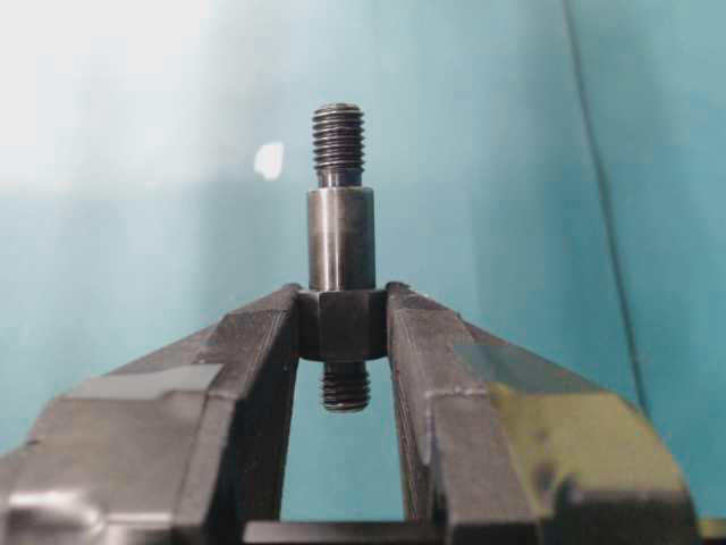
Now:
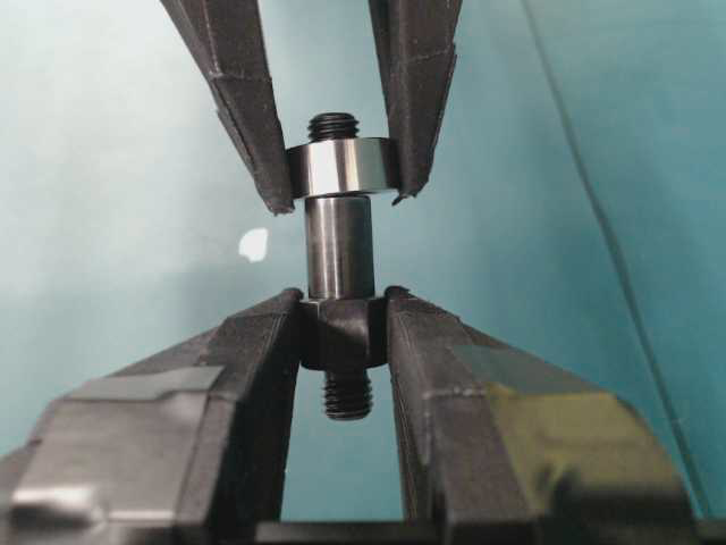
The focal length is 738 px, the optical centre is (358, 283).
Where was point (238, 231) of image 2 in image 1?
[256, 142]
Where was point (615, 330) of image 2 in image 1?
[593, 273]
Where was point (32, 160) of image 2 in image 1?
[54, 52]
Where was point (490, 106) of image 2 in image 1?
[506, 35]
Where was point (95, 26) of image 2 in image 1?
out of view
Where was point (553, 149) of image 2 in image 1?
[561, 87]
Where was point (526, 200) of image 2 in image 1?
[530, 138]
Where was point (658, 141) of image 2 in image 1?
[662, 88]
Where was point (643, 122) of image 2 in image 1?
[651, 66]
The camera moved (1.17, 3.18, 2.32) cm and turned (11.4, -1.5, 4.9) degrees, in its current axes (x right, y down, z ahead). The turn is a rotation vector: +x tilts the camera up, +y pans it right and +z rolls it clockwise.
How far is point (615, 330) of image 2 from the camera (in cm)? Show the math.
Same point in image 1: (593, 273)
Lens distortion: small
Corrected for the turn = (593, 273) rotated by (-11.4, 1.5, -4.9) degrees = (623, 400)
Disparity in y = 400 − 330 = 70 px
Pixels from centre = 400 − 283 = 117 px
Depth = (focal length × move down − pixels from centre × move ahead) ÷ disparity = (738 × 3.18 − 117 × 2.32) ÷ 70 = (2346.84 − 271.44) ÷ 70 = 2075.4 ÷ 70 = 29.6 cm
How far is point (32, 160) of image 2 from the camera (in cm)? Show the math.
Same point in image 1: (54, 52)
Lens distortion: small
Corrected for the turn = (54, 52) rotated by (-11.4, 1.5, -4.9) degrees = (76, 231)
Disparity in y = 231 − 160 = 71 px
Pixels from centre = 231 − 283 = -52 px
Depth = (focal length × move down − pixels from centre × move ahead) ÷ disparity = (738 × 3.18 − (-52) × 2.32) ÷ 71 = (2346.84 − (-120.64)) ÷ 71 = 2467.48 ÷ 71 = 34.8 cm
